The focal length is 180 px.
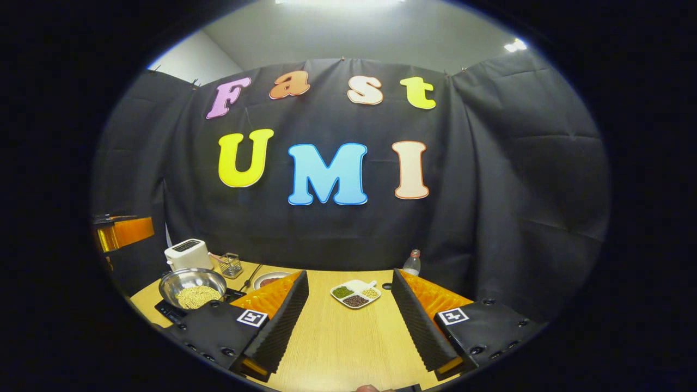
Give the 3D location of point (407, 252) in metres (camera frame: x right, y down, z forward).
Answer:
(0.283, 0.288, 0.785)

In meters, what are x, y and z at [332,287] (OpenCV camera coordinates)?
(-0.068, 0.400, 0.627)

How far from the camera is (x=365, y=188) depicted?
75.6 cm

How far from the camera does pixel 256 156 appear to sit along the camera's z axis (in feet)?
2.343

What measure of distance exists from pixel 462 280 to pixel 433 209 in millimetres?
474

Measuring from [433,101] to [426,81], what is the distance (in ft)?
0.562

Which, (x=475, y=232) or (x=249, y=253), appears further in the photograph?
(x=249, y=253)

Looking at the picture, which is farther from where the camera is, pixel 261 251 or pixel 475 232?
pixel 261 251

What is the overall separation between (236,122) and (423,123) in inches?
38.51

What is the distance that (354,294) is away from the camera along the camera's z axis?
559 mm

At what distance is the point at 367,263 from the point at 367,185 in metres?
0.418

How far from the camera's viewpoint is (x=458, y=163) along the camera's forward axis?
28.36 inches

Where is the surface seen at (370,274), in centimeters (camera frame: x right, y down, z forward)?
(9.2, 38.3, 72.3)

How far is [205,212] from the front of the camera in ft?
2.341

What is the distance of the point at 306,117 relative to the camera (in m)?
0.714

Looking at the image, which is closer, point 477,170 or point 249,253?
point 477,170

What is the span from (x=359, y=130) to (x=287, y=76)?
22.74 inches

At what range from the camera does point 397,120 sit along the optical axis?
73.3 cm

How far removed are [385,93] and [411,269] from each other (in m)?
0.907

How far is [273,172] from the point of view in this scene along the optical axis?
0.731 metres

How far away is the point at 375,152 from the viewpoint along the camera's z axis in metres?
0.744
